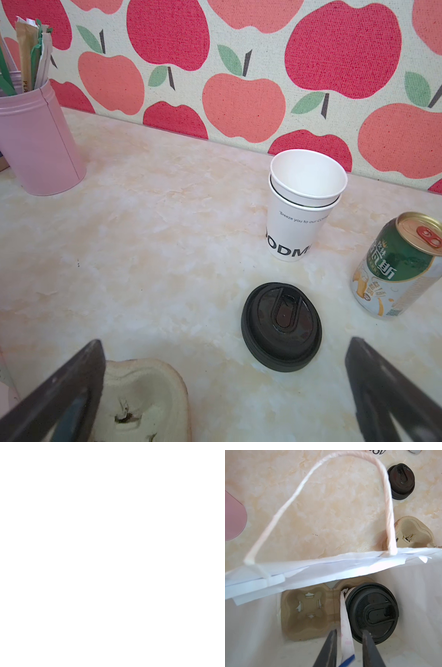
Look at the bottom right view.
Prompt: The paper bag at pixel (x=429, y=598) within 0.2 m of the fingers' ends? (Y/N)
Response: Y

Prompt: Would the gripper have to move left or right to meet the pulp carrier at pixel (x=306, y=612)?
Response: left

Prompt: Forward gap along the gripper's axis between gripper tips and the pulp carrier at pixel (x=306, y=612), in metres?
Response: 0.171 m

